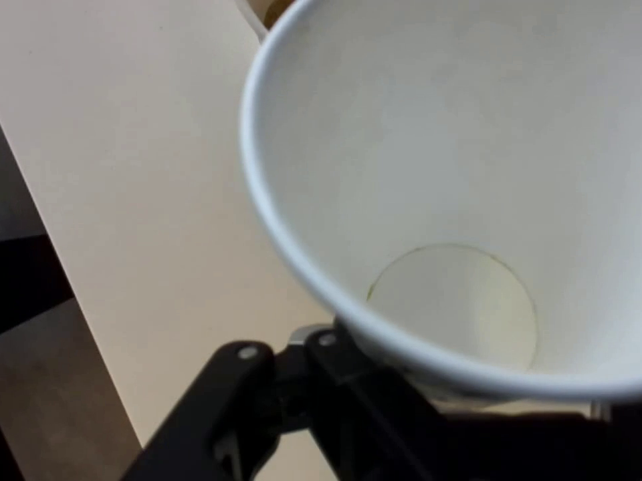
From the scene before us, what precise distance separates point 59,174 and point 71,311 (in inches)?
38.57

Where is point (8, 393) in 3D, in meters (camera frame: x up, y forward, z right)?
(-0.338, 1.148, -0.686)

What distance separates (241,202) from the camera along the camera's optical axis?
285mm

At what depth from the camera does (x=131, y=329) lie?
0.933 feet

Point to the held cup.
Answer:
(502, 168)

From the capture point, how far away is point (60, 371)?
1.154 meters

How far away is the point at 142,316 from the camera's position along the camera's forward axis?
0.933 feet

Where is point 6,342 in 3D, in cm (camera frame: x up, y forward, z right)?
(-22.2, 113.4, -68.1)

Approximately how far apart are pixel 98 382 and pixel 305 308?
1.039 metres

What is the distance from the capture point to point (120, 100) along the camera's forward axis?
10.71 inches

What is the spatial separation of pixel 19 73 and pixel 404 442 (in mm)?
276

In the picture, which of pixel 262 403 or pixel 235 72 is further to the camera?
pixel 235 72

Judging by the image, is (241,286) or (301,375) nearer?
(301,375)

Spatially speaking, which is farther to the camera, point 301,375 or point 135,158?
point 135,158

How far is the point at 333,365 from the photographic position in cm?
10.4

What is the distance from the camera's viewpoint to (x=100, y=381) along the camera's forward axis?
3.821 feet

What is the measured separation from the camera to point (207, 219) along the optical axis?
0.930ft

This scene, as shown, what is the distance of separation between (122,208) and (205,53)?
0.314ft
